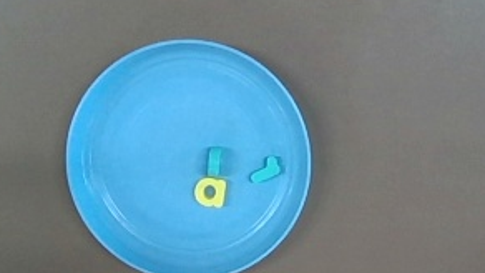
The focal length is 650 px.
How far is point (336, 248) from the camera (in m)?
0.561
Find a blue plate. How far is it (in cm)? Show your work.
Pixel: (176, 100)
Endpoints: (67, 160), (311, 160)
Size in pixels = 311 - 67 = 244 px
True size ≈ 19.7 cm
Distance = focal length · true size / size in pixels = 650 · 19.7 / 244 = 52.5 cm
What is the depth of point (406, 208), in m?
0.556
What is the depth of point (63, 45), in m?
0.524
